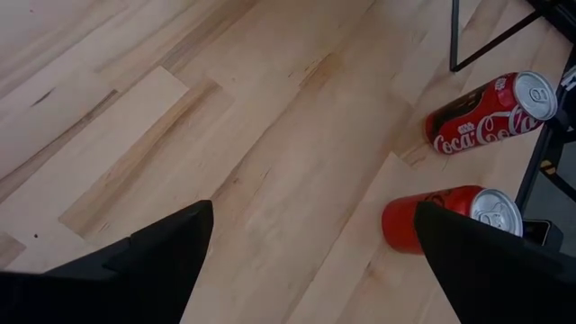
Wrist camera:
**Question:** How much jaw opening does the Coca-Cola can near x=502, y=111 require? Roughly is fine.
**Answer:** That'd be about 61 mm.

